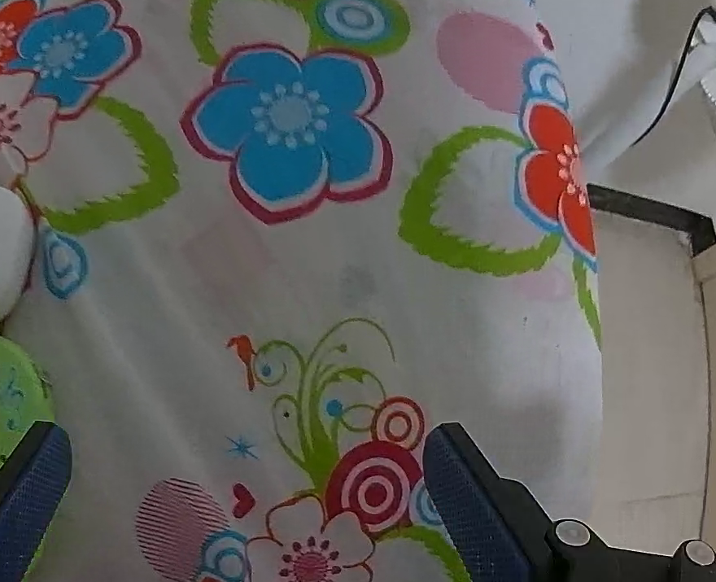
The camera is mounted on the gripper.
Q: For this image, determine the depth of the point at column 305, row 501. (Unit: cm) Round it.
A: I'd say 15 cm.
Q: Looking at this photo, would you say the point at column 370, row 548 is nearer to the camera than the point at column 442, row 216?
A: Yes.
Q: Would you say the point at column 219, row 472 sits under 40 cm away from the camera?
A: Yes.
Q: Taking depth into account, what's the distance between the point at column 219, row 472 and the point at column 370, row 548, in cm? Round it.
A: It comes to 5 cm.
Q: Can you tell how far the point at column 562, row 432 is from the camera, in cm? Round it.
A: 17 cm from the camera.
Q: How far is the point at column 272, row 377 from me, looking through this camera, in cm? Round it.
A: 16 cm or so.
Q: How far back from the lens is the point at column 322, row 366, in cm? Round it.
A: Roughly 16 cm.
